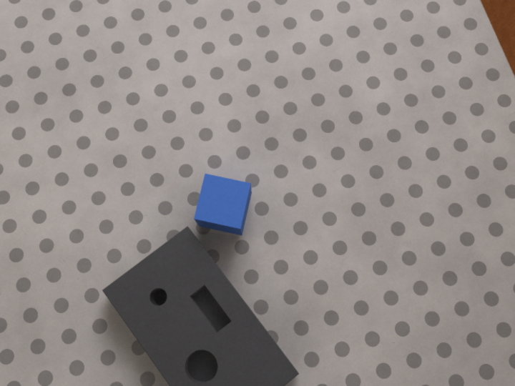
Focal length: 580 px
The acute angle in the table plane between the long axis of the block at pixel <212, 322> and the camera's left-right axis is 52°.
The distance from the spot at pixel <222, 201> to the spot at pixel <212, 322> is 9 centimeters.
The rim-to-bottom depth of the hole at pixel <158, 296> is 2 centimeters.
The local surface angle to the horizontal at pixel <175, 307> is 0°.
